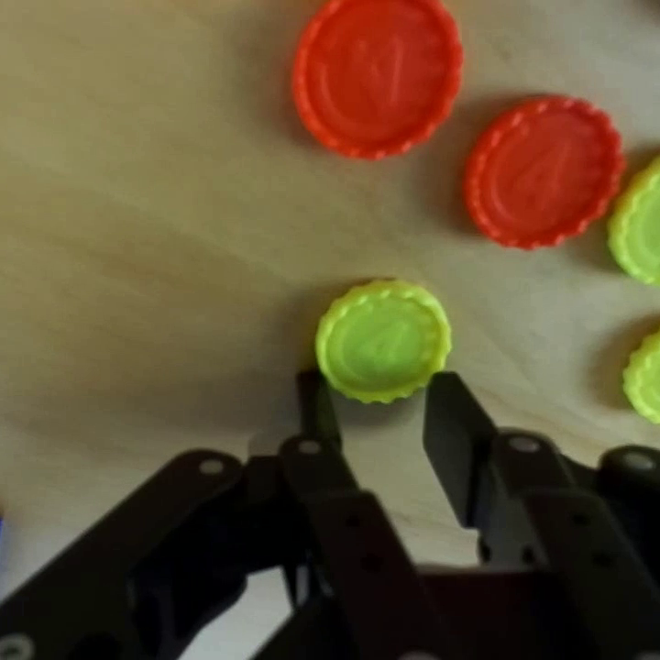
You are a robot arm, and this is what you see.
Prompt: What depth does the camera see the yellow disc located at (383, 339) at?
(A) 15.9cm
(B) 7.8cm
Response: A

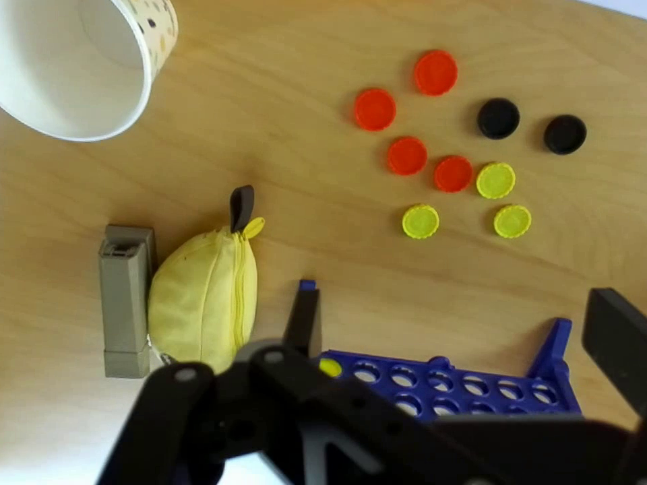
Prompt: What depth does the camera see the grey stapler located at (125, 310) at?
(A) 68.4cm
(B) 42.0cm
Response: B

